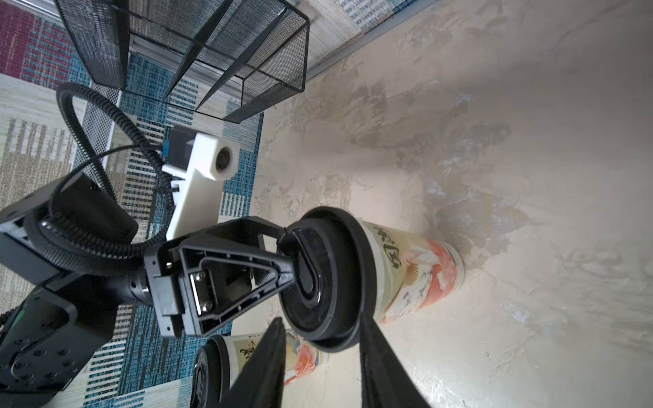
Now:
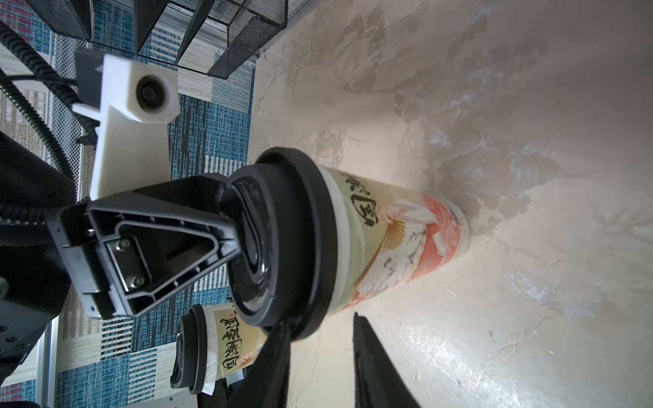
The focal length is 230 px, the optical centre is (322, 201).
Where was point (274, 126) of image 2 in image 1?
[282, 167]
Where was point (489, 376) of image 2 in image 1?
[489, 393]
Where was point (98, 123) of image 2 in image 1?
[176, 179]
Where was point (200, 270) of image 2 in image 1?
[260, 297]
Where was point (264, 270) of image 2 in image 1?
[320, 298]
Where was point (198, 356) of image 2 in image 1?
[222, 385]
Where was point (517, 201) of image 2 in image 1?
[499, 242]
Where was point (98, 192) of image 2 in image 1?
[174, 232]
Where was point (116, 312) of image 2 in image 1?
[182, 333]
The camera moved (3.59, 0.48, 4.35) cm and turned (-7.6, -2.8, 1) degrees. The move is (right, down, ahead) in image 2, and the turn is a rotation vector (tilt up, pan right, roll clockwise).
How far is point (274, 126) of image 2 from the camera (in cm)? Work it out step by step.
Same point in image 1: (282, 167)
Lens distortion: small
With the camera's turn undone = (282, 167) rotated by (7.6, 2.8, -1) degrees = (292, 136)
Parallax in x = 292 − 274 = 18 px
Pixels from centre = 292 − 322 = -30 px
Depth = (focal length × move right − pixels from centre × move ahead) ÷ parallax = (230 × 3.59 − (-30) × 4.35) ÷ 18 = (825.7 − (-130.5)) ÷ 18 = 956.2 ÷ 18 = 53.1 cm
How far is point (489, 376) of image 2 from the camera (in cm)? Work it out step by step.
Same point in image 1: (489, 393)
Lens distortion: small, but non-square pixels can throw off triangulation
Estimated depth ≈ 18.6 cm
